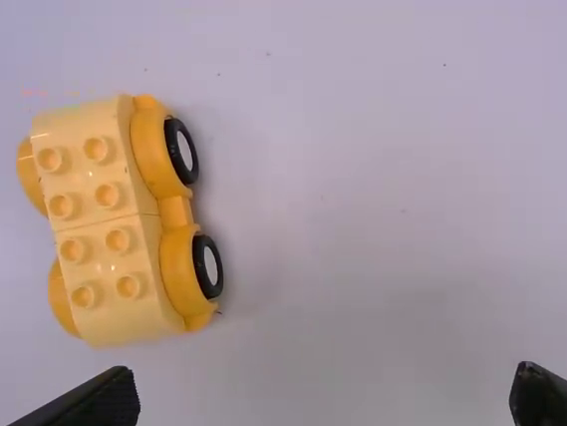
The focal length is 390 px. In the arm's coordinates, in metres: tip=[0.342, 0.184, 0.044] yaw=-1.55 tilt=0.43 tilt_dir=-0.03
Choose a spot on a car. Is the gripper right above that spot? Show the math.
Car: pixel (111, 224)
Going straight down, the gripper lands at: (319, 318)
Offset right in the image ≈ -0.071 m
Offset up in the image ≈ 0.041 m
Image right, in the arm's axes = (cos(yaw), sin(yaw)) = (cos(-1.55), sin(-1.55)) = (0.021, -1.000)
Image up, in the arm's axes = (-sin(yaw), cos(yaw)) = (1.000, 0.021)
Move = offset right × image right + offset up × image up = -0.071 × (0.021, -1.000) + 0.041 × (1.000, 0.021) = (0.040, 0.072) m
New position = tip + move = (0.342, 0.184) + (0.040, 0.072) = (0.382, 0.256) m
Length of the move = √(0.040² + 0.072²) = 0.082 m
Lined up (within 0.02 m)? 0.082 ≥ 0.02, so no
